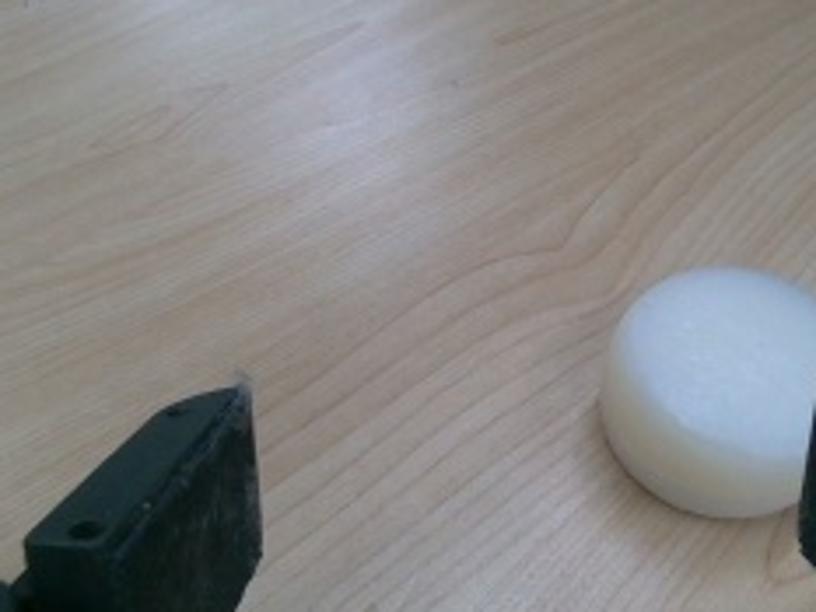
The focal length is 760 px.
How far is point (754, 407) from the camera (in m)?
0.179
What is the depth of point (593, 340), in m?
0.237
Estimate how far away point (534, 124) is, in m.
0.300
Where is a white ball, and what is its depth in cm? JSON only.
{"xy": [733, 344], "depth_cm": 18.8}
